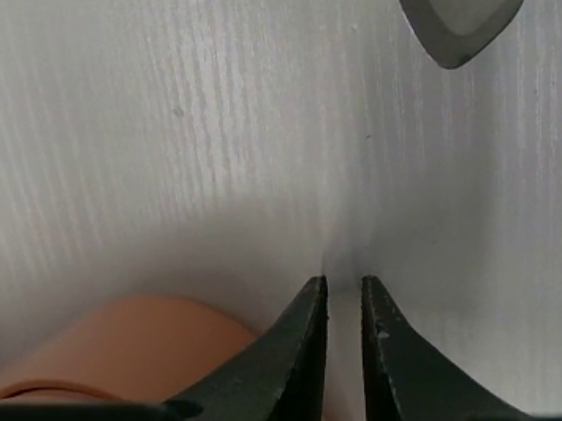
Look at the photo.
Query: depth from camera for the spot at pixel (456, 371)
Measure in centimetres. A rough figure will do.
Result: Its depth is about 9 centimetres.
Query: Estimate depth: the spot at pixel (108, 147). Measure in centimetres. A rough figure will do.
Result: Close to 16 centimetres.
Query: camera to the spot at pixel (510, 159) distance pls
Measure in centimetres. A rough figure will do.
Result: It's 12 centimetres away.
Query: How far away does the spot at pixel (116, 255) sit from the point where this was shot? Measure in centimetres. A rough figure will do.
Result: The depth is 17 centimetres.
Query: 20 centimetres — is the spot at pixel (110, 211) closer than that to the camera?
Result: Yes.
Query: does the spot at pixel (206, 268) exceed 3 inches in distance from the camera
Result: Yes.
